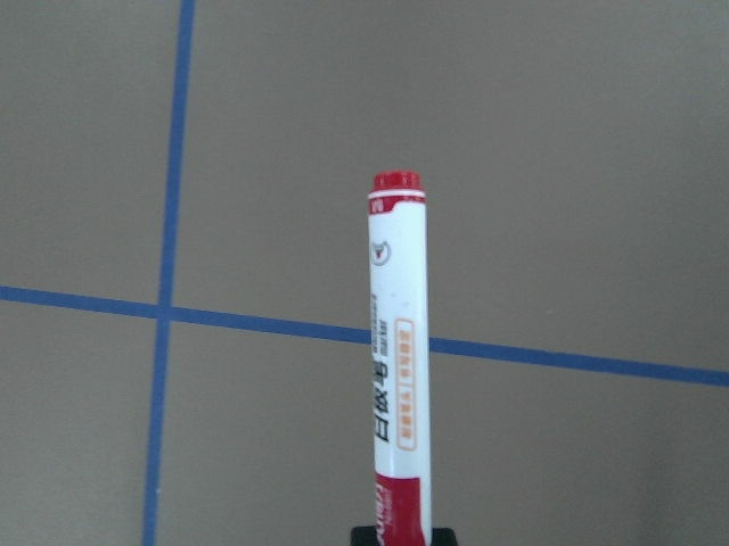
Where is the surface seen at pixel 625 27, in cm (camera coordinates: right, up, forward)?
(17.1, 16.2, 34.5)

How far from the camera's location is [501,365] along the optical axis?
35.9 centimetres

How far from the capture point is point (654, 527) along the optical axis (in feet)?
1.159

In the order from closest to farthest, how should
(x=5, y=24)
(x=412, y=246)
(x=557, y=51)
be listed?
1. (x=412, y=246)
2. (x=557, y=51)
3. (x=5, y=24)

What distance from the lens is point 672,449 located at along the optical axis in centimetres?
35.2

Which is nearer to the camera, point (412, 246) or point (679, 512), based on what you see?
point (412, 246)

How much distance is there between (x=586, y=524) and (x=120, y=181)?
15.70 inches

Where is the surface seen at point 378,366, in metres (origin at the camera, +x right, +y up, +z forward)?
(0.003, -0.022, 0.124)

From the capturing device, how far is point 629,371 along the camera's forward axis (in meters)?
0.353

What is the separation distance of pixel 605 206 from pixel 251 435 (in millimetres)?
288

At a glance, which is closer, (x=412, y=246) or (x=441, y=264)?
(x=412, y=246)

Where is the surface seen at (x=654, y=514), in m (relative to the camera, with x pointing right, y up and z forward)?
(0.195, -0.161, 0.353)

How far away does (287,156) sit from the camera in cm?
36.3

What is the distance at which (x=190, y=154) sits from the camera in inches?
14.47

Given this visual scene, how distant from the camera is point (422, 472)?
4.87 inches

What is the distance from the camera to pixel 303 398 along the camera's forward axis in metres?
0.369

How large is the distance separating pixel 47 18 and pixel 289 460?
1.167ft

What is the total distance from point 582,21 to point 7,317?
451 millimetres

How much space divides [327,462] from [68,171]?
275 millimetres

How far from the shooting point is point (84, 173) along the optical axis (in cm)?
37.4

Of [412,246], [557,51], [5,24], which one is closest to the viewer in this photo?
[412,246]

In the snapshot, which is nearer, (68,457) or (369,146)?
(369,146)

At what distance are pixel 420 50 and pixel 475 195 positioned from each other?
0.340ft
